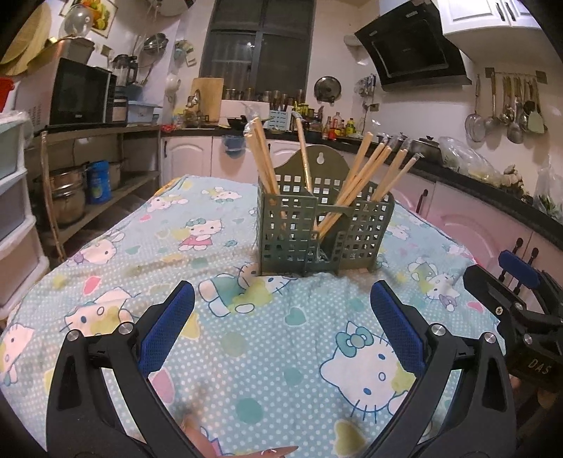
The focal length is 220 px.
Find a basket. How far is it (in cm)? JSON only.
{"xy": [288, 239], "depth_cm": 26.1}
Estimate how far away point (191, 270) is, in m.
0.252
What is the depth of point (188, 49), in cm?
150.4
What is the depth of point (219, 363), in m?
0.146
